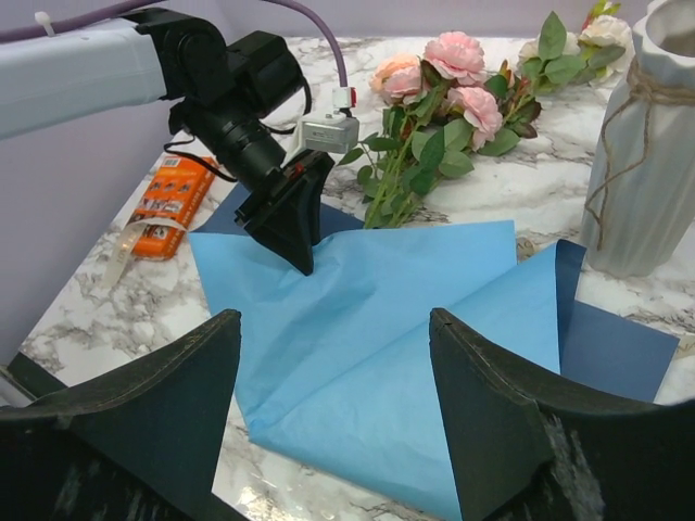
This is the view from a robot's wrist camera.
Estimate depth: the spot at pixel (23, 321). Round it. Don't use digits.
sixty-six centimetres
The spot at pixel (505, 249) and the spot at pixel (606, 343): distance? Round it. Don't use digits.
thirteen centimetres
Estimate the distance between the camera and the spot at pixel (329, 334). Round it. Don't use digits.
forty-seven centimetres
distance camera the spot at pixel (606, 343)
Round it. Don't use digits.
thirty-nine centimetres
Compute the depth of the spot at pixel (109, 206) in camera coordinates. Round it. Don't use digits.
seventy-three centimetres
